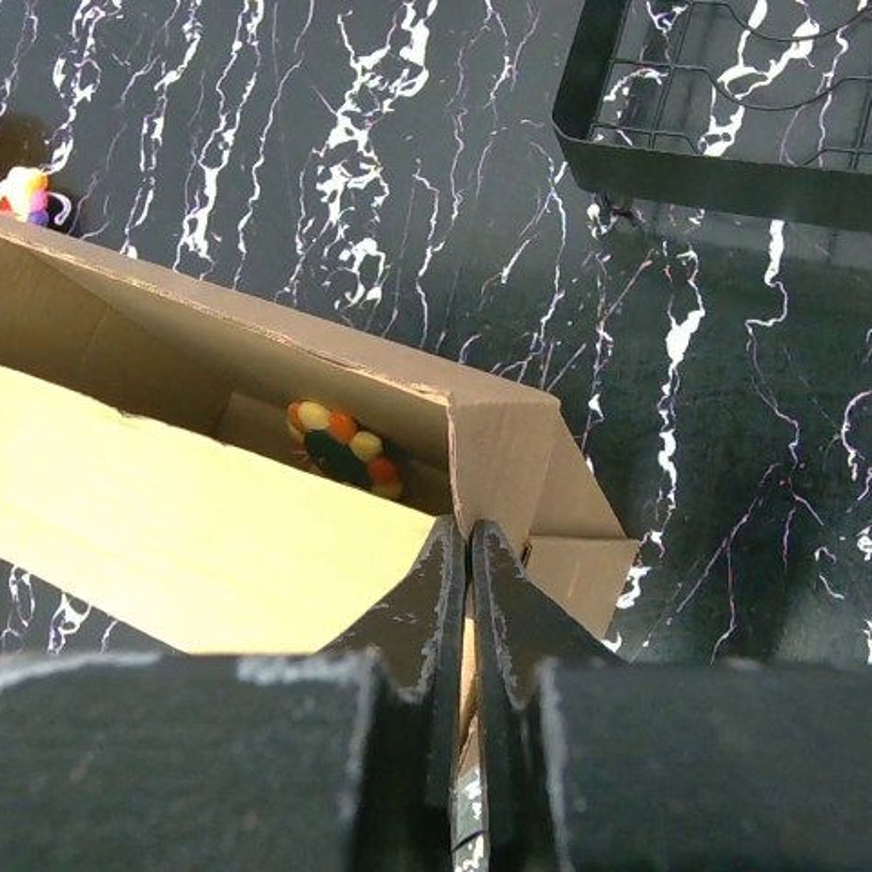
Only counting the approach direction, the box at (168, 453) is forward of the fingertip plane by 4.4 centimeters.
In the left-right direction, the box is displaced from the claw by 8.4 centimeters left.
